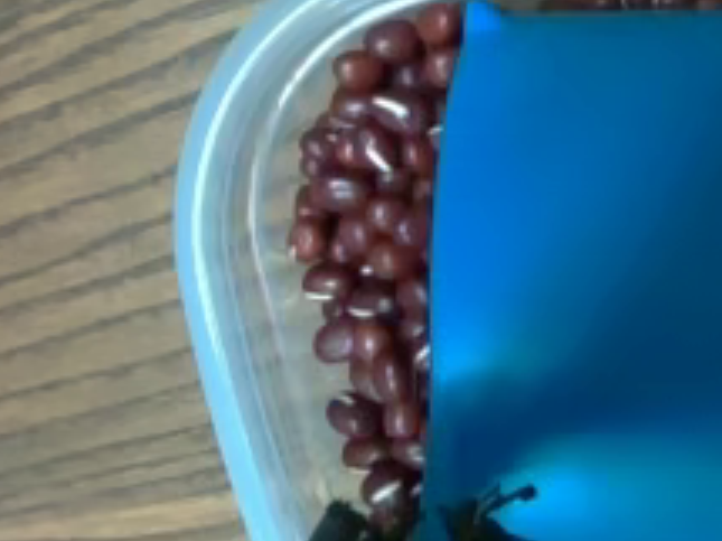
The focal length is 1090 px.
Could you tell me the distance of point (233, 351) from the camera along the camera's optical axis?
0.15 metres

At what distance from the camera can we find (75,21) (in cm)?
22.1

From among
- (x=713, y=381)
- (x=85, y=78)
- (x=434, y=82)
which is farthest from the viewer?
(x=85, y=78)

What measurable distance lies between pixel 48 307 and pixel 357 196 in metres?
0.11

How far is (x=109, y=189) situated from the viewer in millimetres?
227

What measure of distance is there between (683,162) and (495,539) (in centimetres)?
4.7

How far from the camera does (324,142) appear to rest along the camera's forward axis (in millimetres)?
152

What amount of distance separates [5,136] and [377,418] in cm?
11.3

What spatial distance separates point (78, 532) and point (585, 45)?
0.17 meters

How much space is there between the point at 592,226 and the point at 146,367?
14.5 centimetres

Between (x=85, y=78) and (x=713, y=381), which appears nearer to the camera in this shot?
(x=713, y=381)

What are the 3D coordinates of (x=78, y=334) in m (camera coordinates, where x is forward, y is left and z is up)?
(0.237, 0.059, -0.013)

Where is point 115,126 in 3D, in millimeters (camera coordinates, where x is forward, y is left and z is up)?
(224, 49, 30)

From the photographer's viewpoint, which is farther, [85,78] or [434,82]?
[85,78]

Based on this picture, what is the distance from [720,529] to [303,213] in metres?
0.07

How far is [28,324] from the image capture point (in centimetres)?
24.0

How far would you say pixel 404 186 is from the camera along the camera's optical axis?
0.15m

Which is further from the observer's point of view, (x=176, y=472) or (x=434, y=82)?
(x=176, y=472)

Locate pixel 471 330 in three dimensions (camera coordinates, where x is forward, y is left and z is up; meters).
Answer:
(0.106, -0.011, -0.006)

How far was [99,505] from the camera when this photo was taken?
24.5cm

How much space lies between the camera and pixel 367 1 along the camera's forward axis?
0.434 feet

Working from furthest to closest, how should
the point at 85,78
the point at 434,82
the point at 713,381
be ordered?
the point at 85,78, the point at 434,82, the point at 713,381

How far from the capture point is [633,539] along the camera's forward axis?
0.11m
